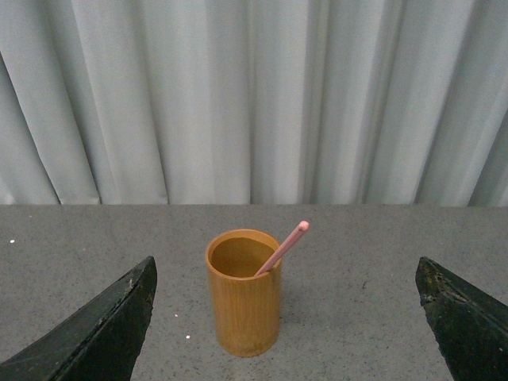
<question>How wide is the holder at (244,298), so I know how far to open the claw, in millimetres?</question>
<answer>Around 75 mm, I'd say.</answer>
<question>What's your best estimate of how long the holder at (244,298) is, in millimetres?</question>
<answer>Around 149 mm long.</answer>
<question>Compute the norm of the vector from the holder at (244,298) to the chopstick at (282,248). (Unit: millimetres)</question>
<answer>I get 82 mm.</answer>
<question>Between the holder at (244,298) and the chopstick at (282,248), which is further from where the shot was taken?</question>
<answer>Farther: the holder</answer>
